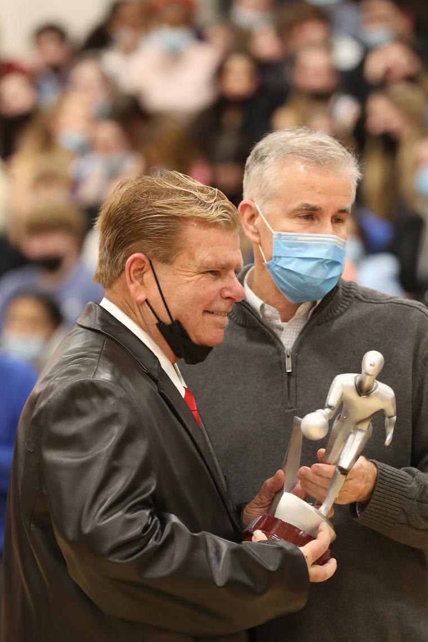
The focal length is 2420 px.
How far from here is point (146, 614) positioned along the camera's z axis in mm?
4242

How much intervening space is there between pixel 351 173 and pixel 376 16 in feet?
40.0

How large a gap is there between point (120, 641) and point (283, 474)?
0.80m

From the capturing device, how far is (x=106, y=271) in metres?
4.74

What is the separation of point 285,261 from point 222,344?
340mm

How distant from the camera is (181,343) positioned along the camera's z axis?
4715mm

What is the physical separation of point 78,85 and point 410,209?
631 centimetres

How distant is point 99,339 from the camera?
4.63 m

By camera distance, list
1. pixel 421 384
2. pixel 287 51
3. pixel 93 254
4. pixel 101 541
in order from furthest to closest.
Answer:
1. pixel 287 51
2. pixel 93 254
3. pixel 421 384
4. pixel 101 541

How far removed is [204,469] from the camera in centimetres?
468

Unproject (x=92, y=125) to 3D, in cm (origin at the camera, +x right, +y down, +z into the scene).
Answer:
(-86, -139, 1721)

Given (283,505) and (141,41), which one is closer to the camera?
(283,505)

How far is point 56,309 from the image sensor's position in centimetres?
1087

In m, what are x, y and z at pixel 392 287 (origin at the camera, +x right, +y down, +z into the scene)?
(0.90, -0.17, 12.11)

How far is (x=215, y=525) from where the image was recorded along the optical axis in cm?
469

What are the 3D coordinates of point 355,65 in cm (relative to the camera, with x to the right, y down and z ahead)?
(95, -172, 1626)

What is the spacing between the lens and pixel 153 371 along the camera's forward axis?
4625mm

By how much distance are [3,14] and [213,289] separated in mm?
19435

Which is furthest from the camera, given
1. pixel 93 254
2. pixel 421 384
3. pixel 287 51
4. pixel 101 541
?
pixel 287 51

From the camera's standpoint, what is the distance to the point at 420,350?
532 centimetres

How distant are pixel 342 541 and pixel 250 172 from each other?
0.94 metres

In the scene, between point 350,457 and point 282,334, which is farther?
point 282,334
